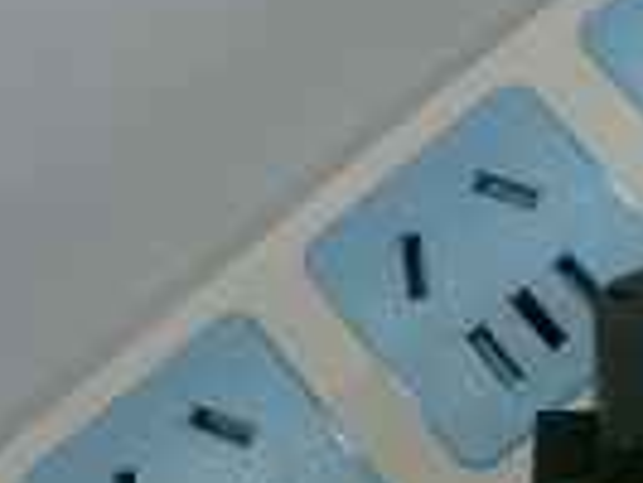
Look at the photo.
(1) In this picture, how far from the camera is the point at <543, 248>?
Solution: around 4.7 inches
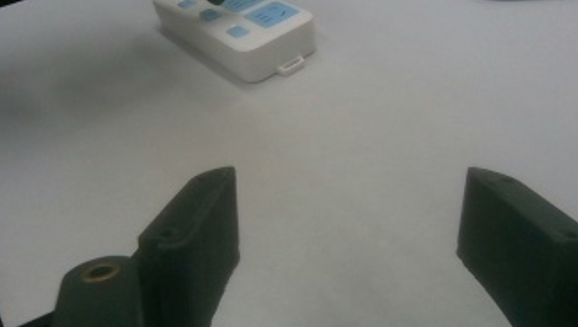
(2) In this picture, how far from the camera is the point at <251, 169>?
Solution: around 9.1 inches
